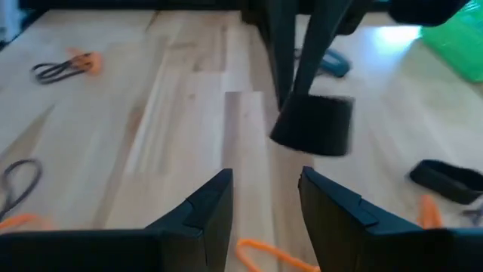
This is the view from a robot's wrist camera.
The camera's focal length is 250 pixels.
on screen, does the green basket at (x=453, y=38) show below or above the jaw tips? above
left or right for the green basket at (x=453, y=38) right
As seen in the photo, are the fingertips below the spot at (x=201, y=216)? no
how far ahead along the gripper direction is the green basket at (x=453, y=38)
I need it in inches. 10.0
